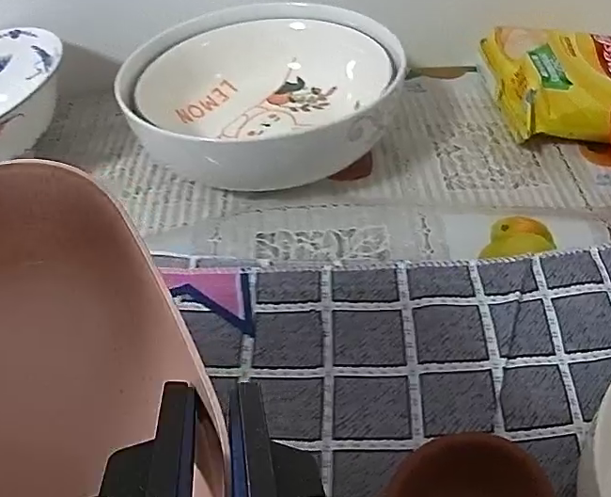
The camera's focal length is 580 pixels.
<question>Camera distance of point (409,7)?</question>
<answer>The depth of point (409,7) is 0.459 metres.</answer>
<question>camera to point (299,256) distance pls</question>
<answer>Point (299,256) appears at a camera distance of 0.332 metres.</answer>
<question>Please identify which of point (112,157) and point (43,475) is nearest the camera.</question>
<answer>Measured from the camera, the closer of point (112,157) and point (43,475) is point (43,475).</answer>
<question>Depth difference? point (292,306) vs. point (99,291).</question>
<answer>The front-to-back separation from point (99,291) back to point (292,306) is 0.171 metres.</answer>
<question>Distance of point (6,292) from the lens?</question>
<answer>From where the picture was taken, point (6,292) is about 0.146 metres away.</answer>
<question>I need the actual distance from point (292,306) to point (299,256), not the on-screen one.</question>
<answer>The direct distance between point (292,306) and point (299,256) works out to 0.034 metres.</answer>
